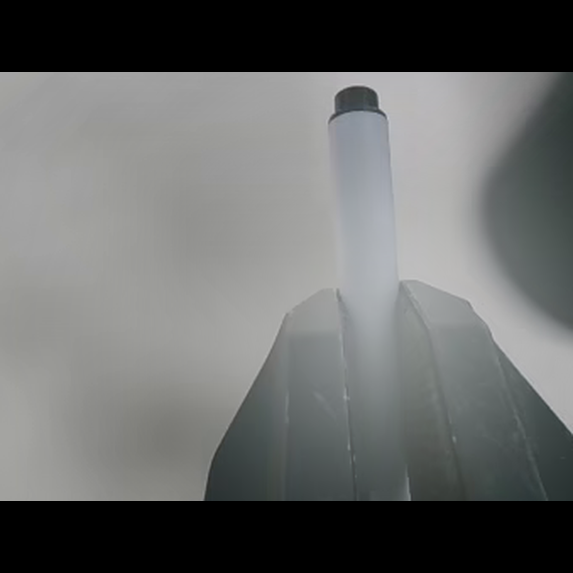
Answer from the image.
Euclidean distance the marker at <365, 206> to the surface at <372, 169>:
0.6 cm
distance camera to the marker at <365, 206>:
9.3 cm
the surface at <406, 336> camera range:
8.3 cm
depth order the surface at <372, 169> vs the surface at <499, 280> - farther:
the surface at <499, 280>
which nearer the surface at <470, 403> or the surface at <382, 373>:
the surface at <470, 403>
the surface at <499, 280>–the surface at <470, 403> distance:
9.6 cm
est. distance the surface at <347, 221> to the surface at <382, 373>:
2.2 cm
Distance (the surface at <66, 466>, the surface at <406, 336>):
6.5 cm
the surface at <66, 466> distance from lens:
11.4 cm
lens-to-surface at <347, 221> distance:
9.4 cm
